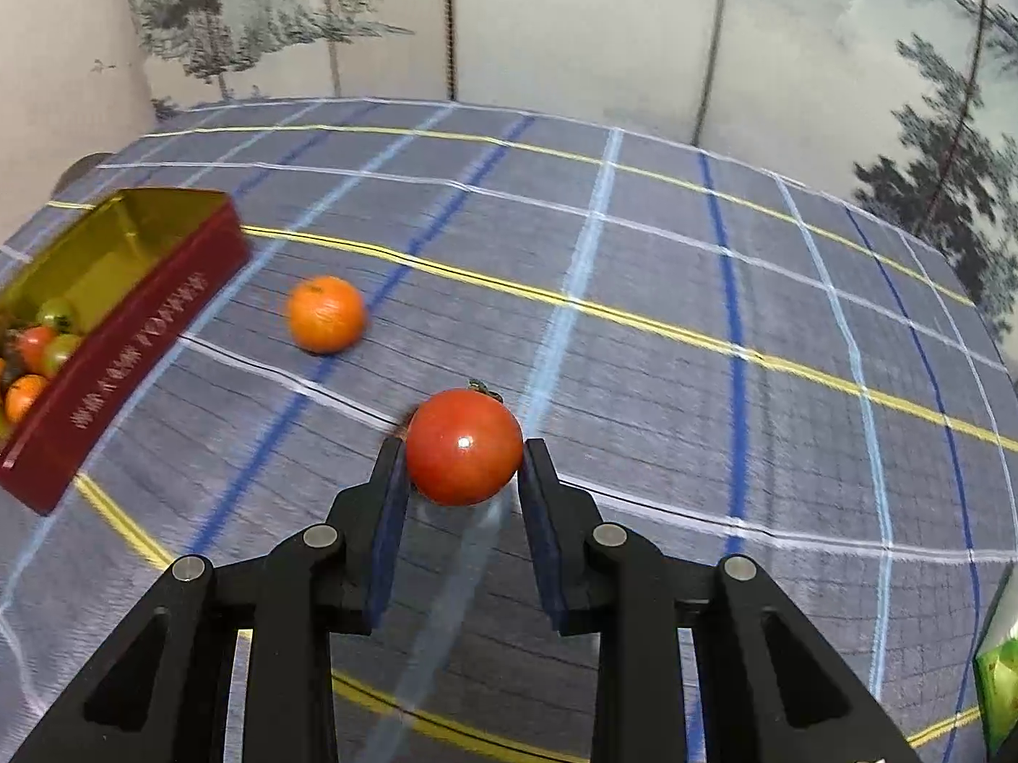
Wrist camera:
**Question:** Starting a slow upward pan at the bottom of the picture, which would a viewer see before the other: the loose orange at pixel 326,314 or the red tomato at pixel 465,447?
**Answer:** the red tomato

**Question:** Laying a cloth over one half of the frame, left or right, which half leaves the loose orange at pixel 326,314 covered?
**Answer:** left

